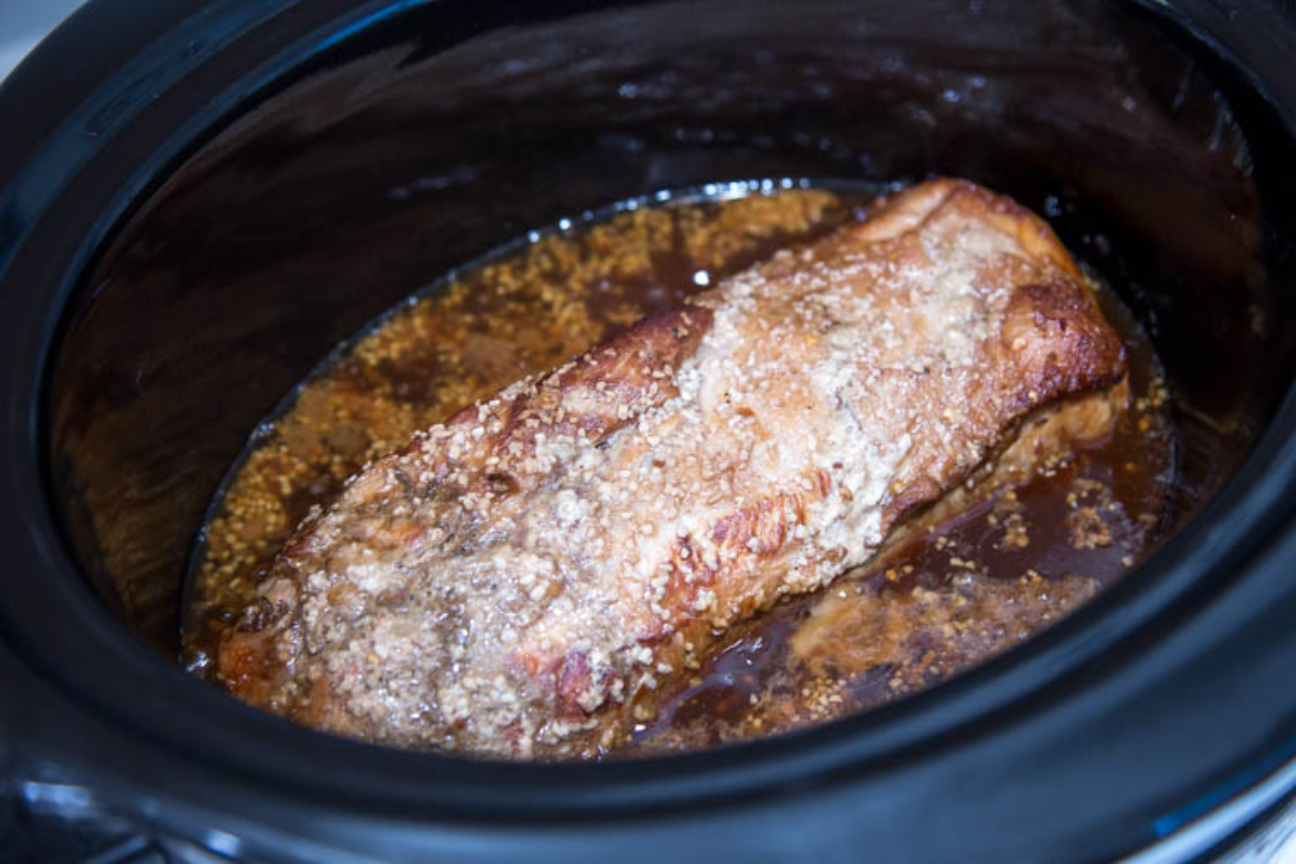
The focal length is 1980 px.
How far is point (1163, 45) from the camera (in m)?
0.469
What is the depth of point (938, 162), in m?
0.552
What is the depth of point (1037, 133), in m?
0.524
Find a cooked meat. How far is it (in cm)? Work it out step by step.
Position in the image: (676, 488)
Endpoints: (246, 699), (1078, 276)
Span in pixels = √((1078 - 246)² + (699 - 276)²) = 933 px
True span ≈ 21.0 cm
Depth = focal length × true span / span in pixels = 1980 × 21.0 / 933 = 44.6 cm
